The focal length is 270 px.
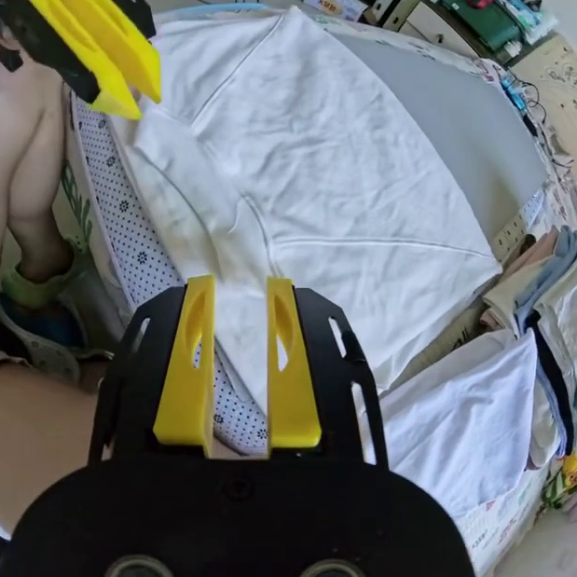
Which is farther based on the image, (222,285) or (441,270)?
(441,270)

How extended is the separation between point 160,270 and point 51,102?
0.928 ft

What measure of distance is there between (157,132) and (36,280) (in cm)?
46.0

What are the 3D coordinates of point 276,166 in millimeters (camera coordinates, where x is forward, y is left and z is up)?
(280, 11, 137)

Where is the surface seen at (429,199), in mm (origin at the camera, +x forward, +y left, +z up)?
(368, -218, 134)

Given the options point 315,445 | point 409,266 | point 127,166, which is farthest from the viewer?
point 409,266

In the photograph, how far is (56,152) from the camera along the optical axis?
248 mm

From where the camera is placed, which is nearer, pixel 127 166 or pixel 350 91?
pixel 127 166

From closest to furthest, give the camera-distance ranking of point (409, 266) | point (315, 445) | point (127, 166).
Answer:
point (315, 445), point (127, 166), point (409, 266)

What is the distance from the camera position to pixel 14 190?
0.227m

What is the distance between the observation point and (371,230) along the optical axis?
0.312m

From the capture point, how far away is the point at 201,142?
0.253m

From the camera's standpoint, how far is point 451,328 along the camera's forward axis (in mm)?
371

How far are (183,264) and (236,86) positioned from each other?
0.247 meters

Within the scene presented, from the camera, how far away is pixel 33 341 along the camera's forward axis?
330 mm

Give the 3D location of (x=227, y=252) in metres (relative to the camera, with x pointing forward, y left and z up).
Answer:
(0.246, 0.057, 0.035)

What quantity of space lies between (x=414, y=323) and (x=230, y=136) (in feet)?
1.009

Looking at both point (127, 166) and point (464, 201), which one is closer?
point (127, 166)

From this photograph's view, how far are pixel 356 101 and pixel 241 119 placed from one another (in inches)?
8.08

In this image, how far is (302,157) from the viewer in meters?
0.294

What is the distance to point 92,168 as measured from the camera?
0.757 feet

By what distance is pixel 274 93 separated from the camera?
0.984 ft

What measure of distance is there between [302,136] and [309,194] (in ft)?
0.270
